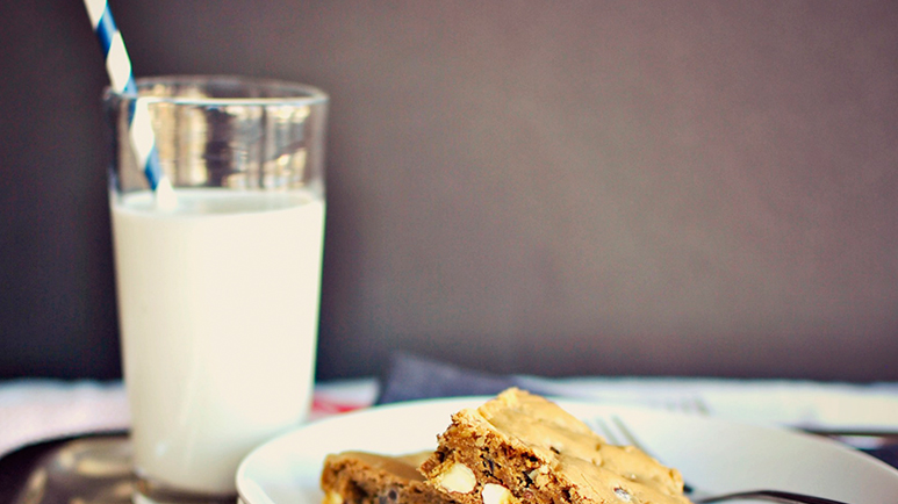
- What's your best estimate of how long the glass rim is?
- Looks like 2.8 in.
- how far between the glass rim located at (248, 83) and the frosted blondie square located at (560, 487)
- I get 6.9 in.
